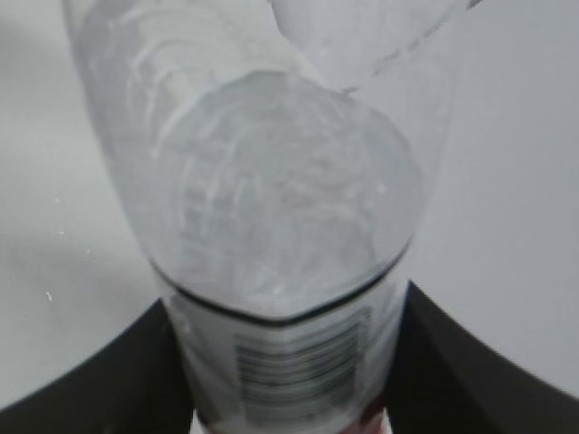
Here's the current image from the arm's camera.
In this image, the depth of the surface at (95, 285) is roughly 211 millimetres.
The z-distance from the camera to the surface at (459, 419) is 67 millimetres.
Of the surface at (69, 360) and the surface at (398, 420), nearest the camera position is the surface at (398, 420).
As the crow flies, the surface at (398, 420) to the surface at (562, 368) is 259 millimetres.
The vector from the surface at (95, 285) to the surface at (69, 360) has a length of 35 millimetres.
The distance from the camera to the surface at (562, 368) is 302 millimetres.
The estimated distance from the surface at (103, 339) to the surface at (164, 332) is 133 millimetres.
